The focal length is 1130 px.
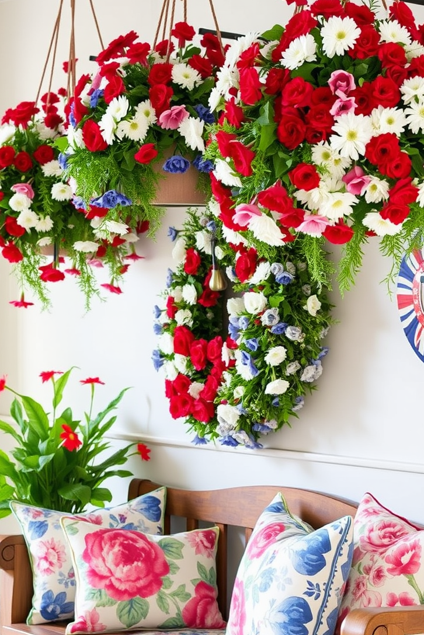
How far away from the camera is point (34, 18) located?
4.31 meters

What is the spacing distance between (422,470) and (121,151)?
1147 millimetres

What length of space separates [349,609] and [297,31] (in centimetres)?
141

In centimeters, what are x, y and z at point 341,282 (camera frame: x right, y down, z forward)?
(25, -7, 216)

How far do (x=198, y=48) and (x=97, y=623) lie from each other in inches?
64.1

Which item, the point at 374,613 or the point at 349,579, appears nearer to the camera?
the point at 374,613

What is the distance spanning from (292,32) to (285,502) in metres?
1.52

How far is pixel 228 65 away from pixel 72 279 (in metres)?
2.10

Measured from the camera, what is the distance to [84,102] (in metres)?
2.49

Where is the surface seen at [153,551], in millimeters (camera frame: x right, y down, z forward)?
(-172, 684, 3272)

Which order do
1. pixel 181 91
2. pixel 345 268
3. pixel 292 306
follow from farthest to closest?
pixel 292 306 → pixel 181 91 → pixel 345 268

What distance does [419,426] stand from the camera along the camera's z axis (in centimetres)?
294

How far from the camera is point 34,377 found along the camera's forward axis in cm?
437

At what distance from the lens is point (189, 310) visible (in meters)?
3.46

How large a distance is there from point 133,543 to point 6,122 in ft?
4.13

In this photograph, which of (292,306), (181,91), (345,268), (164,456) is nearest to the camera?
(345,268)

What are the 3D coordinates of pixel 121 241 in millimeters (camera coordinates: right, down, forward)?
(-290, -243, 3610)

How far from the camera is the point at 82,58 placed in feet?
13.4

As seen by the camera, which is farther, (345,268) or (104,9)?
(104,9)

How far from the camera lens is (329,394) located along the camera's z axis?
3.18 metres

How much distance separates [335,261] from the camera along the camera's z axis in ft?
10.5

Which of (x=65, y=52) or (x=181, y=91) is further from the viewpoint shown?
(x=65, y=52)

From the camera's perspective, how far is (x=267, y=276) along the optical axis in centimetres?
315
